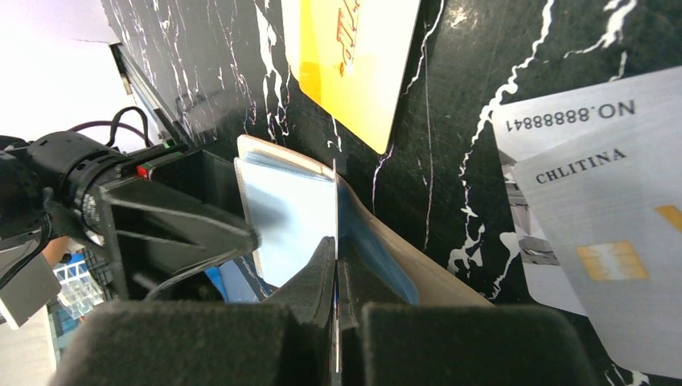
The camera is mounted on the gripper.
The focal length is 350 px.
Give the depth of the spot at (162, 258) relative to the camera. 19.8 cm
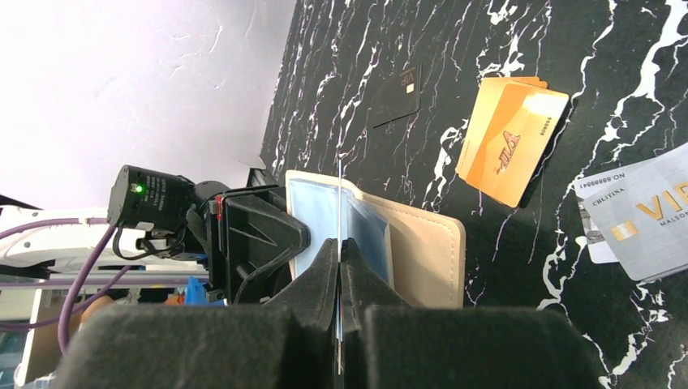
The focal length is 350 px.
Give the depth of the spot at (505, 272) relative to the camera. 26.6 cm
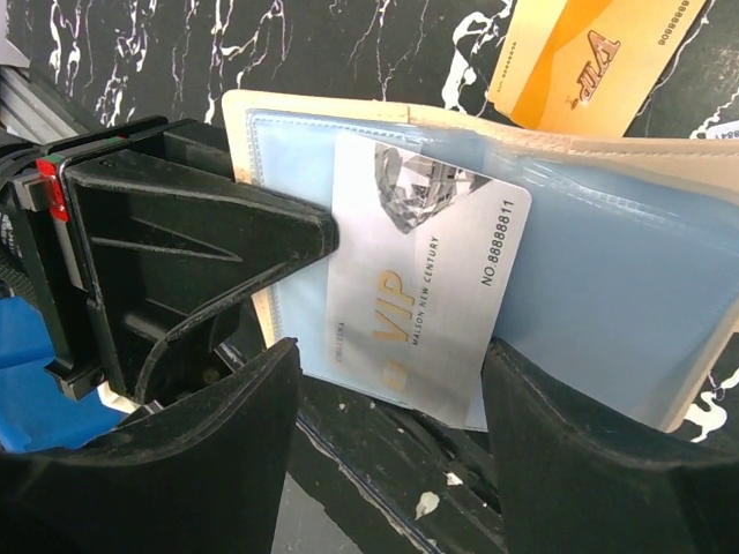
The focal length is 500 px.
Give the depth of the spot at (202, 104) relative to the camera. 40.7 cm
